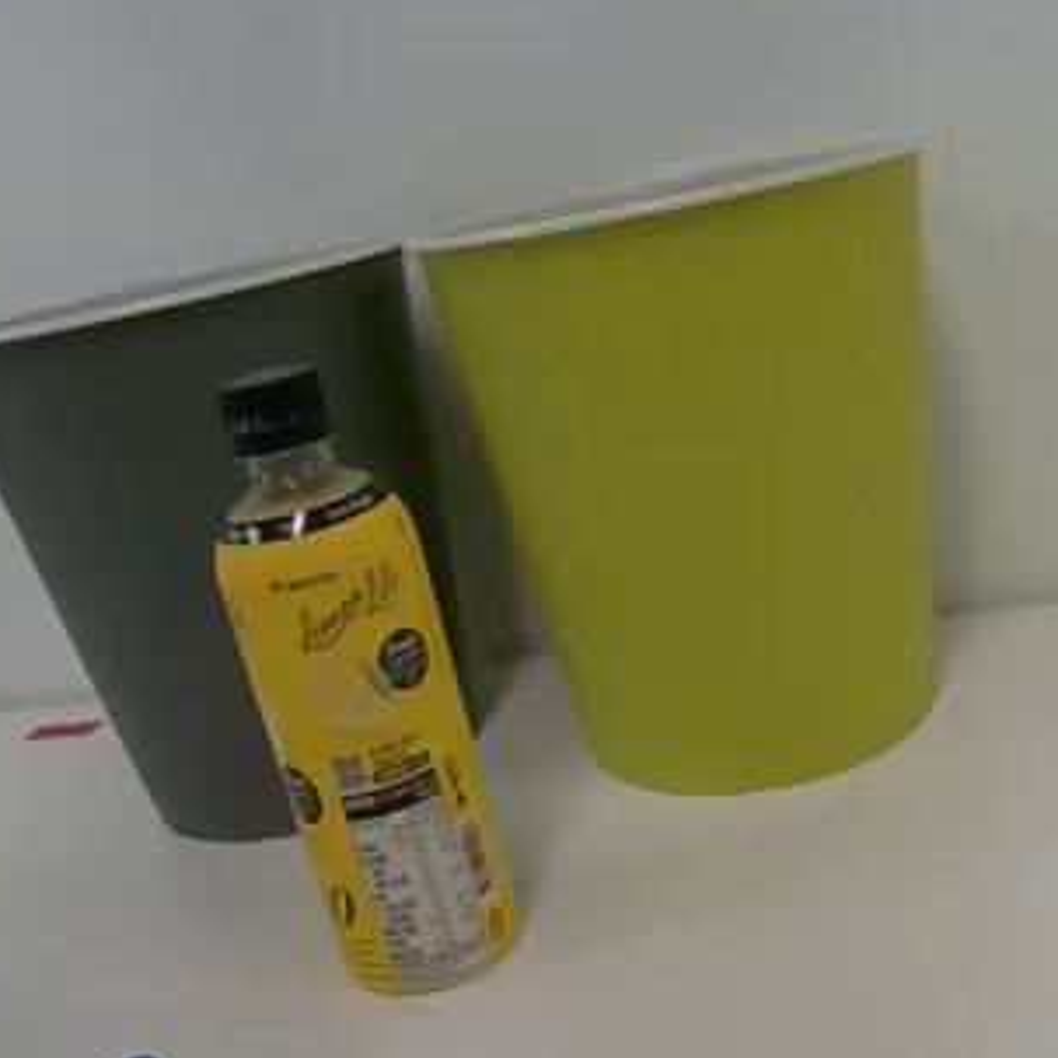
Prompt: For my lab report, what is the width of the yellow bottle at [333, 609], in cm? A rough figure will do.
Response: approximately 6 cm

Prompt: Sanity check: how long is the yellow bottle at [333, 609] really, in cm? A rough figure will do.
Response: approximately 21 cm

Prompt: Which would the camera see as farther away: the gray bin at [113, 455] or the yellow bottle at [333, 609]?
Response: the gray bin

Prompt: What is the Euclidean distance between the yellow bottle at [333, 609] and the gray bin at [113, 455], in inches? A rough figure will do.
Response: approximately 6 in

